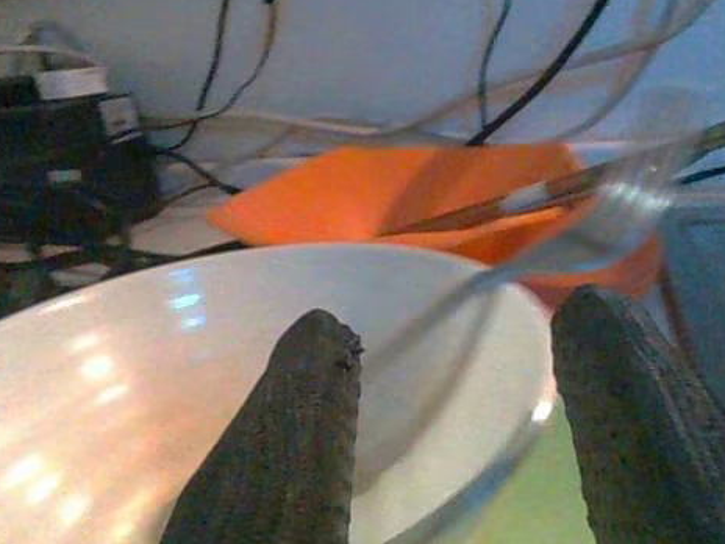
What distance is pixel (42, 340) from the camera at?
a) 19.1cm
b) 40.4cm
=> a) 19.1cm
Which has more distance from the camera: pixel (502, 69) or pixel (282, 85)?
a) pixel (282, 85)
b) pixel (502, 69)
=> a) pixel (282, 85)
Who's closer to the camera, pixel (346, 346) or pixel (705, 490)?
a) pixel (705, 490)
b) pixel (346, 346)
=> a) pixel (705, 490)
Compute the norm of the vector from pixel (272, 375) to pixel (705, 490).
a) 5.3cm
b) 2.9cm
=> a) 5.3cm
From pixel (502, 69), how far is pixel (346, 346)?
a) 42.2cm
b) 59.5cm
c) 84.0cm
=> a) 42.2cm
